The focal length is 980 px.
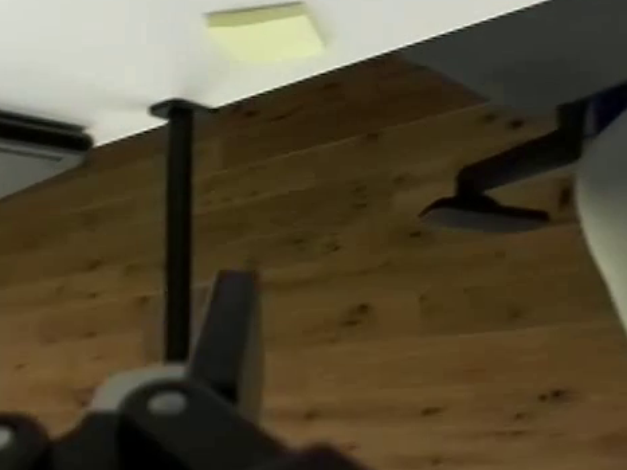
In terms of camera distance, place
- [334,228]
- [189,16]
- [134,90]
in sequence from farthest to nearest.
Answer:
[334,228], [134,90], [189,16]

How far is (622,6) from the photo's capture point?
1.275 meters

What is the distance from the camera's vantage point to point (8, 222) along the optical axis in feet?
10.331

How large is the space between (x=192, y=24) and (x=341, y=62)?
0.486 ft

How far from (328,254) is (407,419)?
42.2 centimetres

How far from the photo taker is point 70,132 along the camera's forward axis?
3.278 ft

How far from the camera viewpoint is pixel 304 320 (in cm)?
225.2

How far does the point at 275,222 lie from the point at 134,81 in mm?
1486

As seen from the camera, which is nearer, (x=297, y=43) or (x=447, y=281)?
(x=297, y=43)

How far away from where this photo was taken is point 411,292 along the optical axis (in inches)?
81.62

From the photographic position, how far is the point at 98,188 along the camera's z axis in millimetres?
2888

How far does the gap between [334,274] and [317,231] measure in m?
0.116

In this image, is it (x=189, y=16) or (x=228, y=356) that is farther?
(x=189, y=16)

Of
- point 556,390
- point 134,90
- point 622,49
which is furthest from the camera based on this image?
point 556,390

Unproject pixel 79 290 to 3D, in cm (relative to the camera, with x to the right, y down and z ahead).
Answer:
(-66.8, 15.7, 287.0)

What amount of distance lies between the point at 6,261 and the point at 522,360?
72.27 inches

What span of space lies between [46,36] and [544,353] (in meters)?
1.325

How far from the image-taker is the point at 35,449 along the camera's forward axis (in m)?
0.109

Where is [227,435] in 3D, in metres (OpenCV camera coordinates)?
(-0.009, 0.022, 0.111)

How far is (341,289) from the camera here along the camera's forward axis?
219.9cm

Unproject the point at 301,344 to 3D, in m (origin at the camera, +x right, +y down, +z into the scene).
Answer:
(-0.026, 0.245, 2.245)

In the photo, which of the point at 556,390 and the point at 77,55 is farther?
the point at 556,390

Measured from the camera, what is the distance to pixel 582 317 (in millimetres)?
1825
